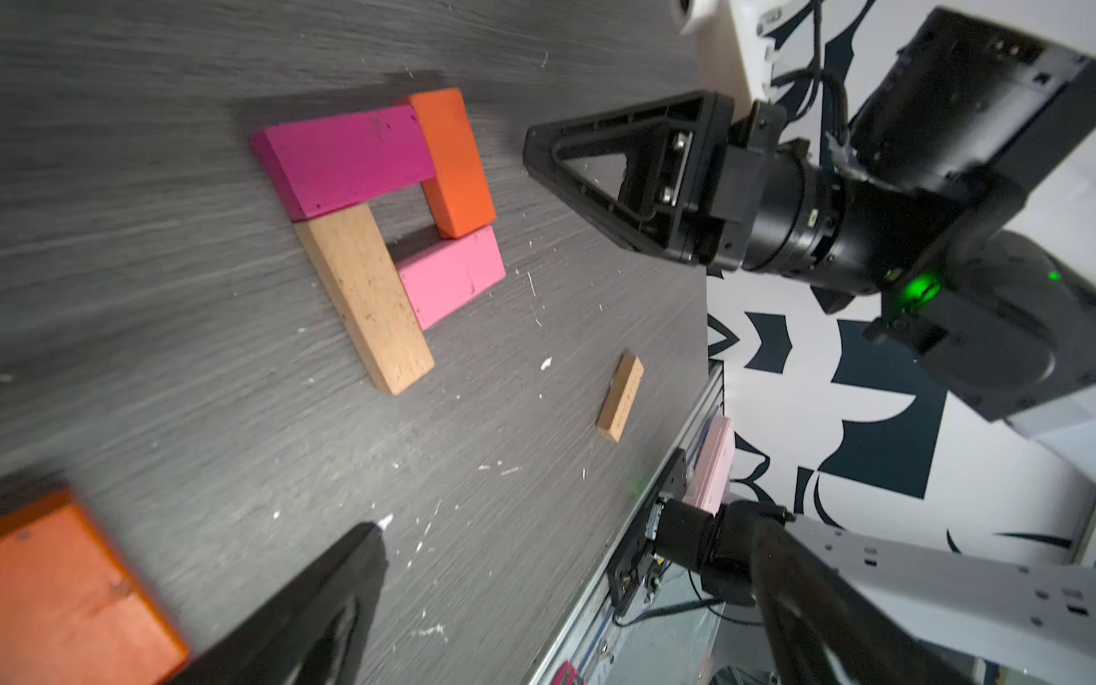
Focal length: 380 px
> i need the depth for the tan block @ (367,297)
15.8 centimeters
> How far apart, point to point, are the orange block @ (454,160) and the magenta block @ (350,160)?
5.2 centimeters
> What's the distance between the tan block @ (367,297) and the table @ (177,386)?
6.3 centimeters
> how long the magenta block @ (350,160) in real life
6.2 centimeters
